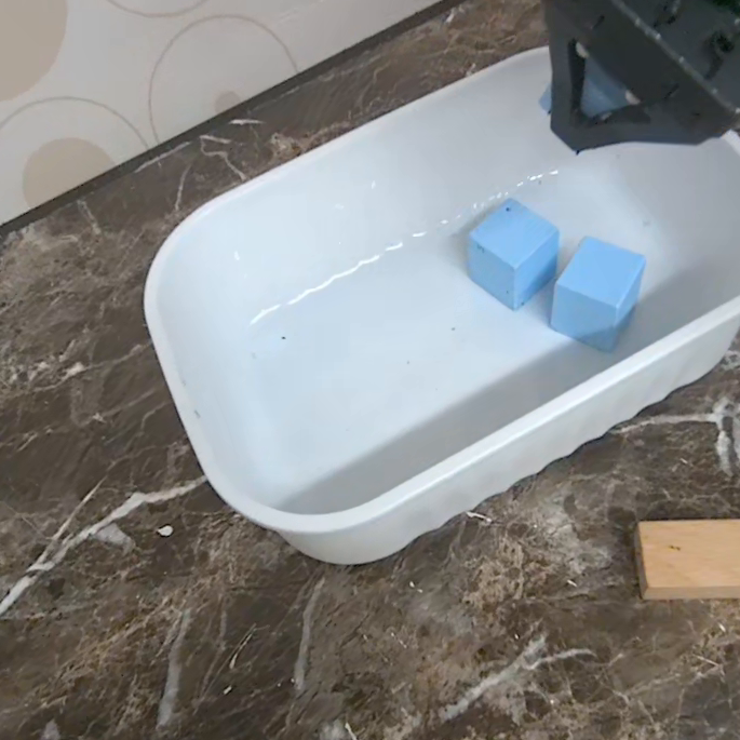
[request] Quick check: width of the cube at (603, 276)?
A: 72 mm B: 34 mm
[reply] B
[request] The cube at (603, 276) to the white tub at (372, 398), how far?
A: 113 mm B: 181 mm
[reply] A
